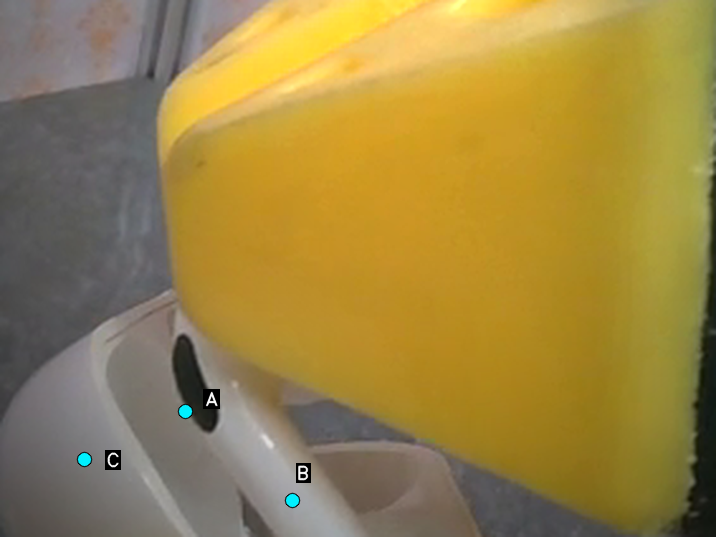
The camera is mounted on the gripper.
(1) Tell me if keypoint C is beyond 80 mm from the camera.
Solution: No.
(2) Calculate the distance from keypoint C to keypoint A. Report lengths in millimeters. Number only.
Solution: 12
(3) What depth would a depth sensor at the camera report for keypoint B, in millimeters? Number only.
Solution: 71
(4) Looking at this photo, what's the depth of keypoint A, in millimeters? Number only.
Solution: 74
